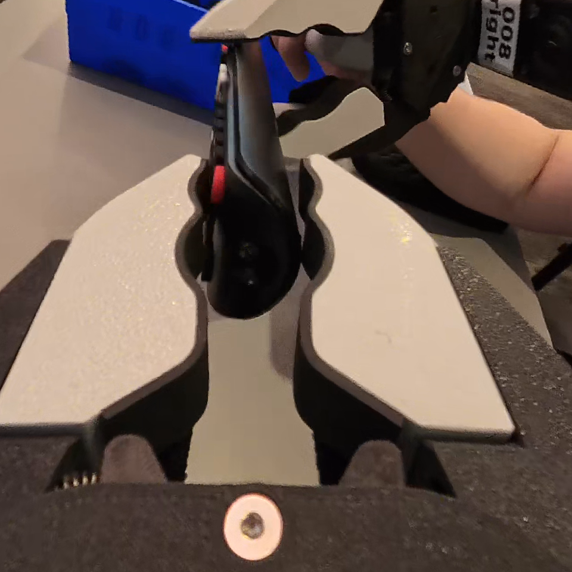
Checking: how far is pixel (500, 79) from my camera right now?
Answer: approx. 262.6 cm
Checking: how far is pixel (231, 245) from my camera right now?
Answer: approx. 11.0 cm
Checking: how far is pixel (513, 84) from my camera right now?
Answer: approx. 265.3 cm
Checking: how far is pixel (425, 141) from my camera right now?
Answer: approx. 40.4 cm
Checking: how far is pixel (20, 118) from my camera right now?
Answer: approx. 35.4 cm
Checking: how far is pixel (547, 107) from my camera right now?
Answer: approx. 251.9 cm
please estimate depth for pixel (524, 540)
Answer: approx. 5.7 cm
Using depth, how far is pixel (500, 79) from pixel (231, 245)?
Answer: approx. 305.4 cm
